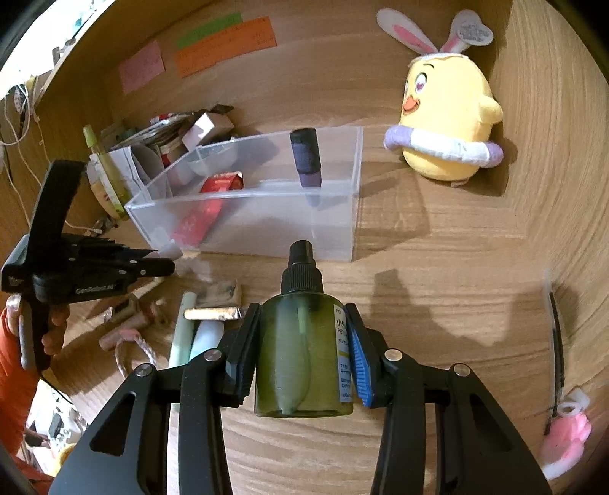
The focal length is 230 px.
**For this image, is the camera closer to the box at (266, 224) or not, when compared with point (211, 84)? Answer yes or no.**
yes

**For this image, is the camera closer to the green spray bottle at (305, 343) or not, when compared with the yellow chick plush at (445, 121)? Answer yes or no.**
yes

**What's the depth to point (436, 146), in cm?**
19.1 centimetres

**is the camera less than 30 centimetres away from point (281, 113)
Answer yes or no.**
no

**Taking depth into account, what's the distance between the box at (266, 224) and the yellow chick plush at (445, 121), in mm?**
217 millimetres

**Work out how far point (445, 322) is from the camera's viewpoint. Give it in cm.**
14.2 centimetres

